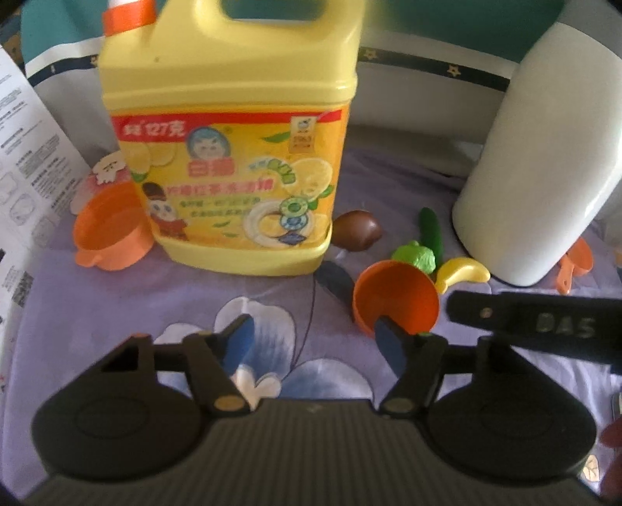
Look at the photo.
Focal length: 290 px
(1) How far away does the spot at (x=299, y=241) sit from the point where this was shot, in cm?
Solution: 20.6 centimeters
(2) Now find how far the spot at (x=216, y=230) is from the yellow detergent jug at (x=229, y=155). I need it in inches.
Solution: 2.5 inches
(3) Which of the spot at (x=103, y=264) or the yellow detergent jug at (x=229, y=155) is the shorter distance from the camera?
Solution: the yellow detergent jug at (x=229, y=155)
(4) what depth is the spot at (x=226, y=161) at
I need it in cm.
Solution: 14.8 centimeters
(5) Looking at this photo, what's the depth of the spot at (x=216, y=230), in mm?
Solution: 192 millimeters
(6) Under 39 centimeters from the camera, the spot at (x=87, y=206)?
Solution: yes
